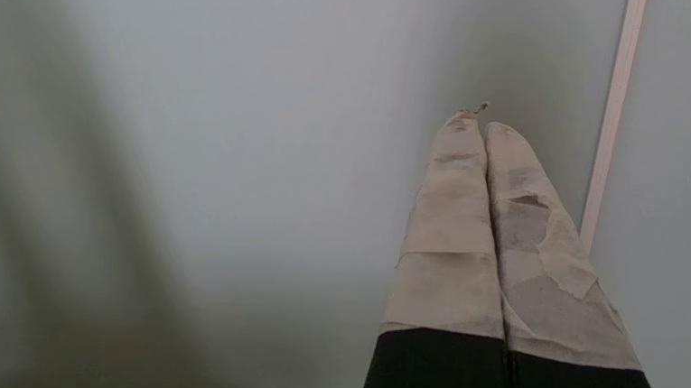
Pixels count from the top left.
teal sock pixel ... Not visible
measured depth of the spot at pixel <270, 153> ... 0.548 m
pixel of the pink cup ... No pink cup in view
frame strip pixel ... <630, 43>
